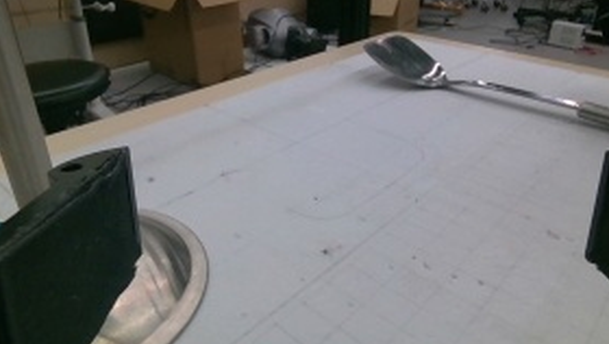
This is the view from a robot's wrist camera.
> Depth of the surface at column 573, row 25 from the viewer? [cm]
roughly 301.6cm
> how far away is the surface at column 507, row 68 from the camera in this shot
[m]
roughly 0.608m
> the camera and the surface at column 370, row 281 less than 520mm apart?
yes
